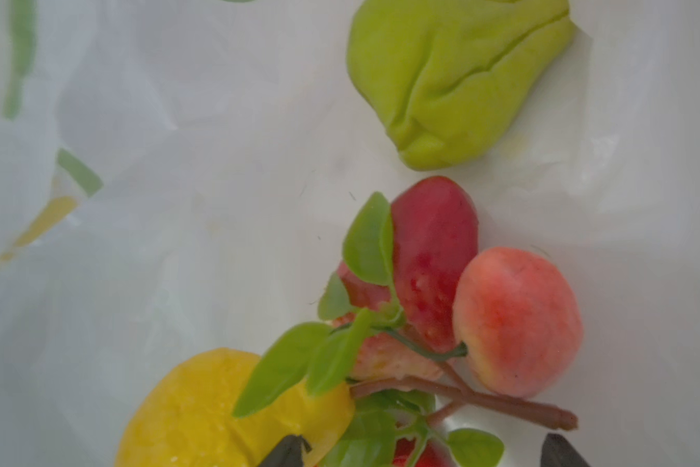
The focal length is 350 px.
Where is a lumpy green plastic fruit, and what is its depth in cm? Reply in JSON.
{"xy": [457, 72], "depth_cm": 12.4}
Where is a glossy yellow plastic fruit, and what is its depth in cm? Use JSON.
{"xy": [182, 443], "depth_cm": 9.9}
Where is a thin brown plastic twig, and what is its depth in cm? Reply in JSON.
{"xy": [501, 399], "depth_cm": 10.8}
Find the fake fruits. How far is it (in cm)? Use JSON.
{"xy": [418, 352], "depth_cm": 11.4}
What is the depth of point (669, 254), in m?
0.11
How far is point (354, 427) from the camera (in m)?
0.11
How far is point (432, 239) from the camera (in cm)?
11.9
